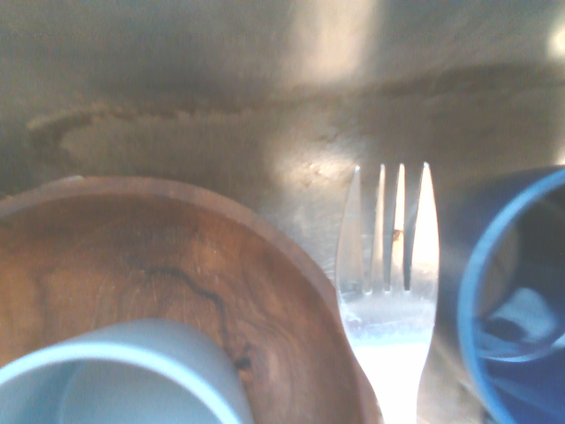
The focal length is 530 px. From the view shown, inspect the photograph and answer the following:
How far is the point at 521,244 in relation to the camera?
8.93 inches

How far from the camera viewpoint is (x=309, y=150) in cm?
22.4

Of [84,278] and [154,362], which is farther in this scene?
[84,278]

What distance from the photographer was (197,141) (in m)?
0.223

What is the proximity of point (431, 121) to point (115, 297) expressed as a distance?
0.499 ft

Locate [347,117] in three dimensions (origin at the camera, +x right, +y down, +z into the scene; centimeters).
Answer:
(2.7, -3.8, 22.3)

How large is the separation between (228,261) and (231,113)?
6.2cm

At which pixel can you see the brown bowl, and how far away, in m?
(132,266), 0.229 m

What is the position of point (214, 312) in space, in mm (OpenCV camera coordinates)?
(-30, 45, 229)

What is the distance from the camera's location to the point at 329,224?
226mm

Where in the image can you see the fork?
(389, 322)

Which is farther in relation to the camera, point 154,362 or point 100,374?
point 100,374

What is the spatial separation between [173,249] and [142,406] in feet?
0.214

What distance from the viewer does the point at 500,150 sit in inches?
8.81

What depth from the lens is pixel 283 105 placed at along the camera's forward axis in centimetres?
22.3

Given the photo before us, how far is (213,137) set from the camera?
8.78 inches

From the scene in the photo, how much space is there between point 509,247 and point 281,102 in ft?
0.374

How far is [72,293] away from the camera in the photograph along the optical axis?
0.749ft

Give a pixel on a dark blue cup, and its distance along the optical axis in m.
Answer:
[512, 300], 0.227 m
